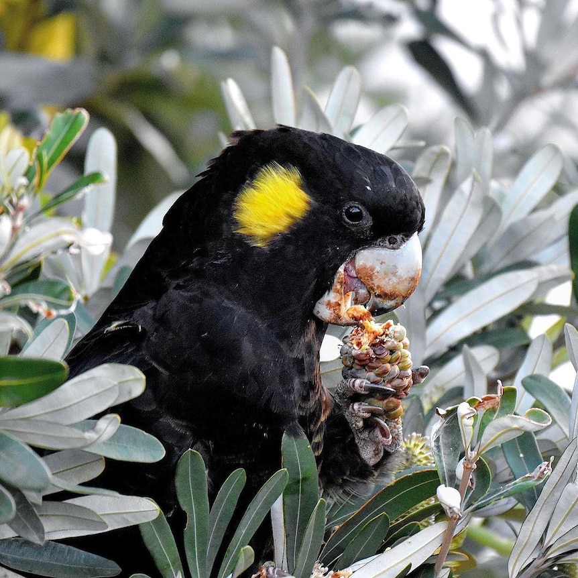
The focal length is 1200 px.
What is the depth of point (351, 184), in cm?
56.2
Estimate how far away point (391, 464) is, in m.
0.58
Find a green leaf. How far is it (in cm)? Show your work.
Position in the image: (298, 491)
Edges: (290, 570), (301, 432)
Apparent span = sqrt((301 - 290)**2 + (570 - 432)**2) = 138 px
Actual span ~ 5.8 cm
Depth = focal length * actual span / apparent span = 1200 * 5.8 / 138 = 50.4 cm
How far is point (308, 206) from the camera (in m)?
0.57
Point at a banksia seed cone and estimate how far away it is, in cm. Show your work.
Position in the image: (379, 361)
Edges: (363, 320), (401, 414)
Apparent span = sqrt((401 - 363)**2 + (414 - 320)**2) = 101 px
Actual span ~ 4.6 cm
Depth = focal length * actual span / apparent span = 1200 * 4.6 / 101 = 54.7 cm
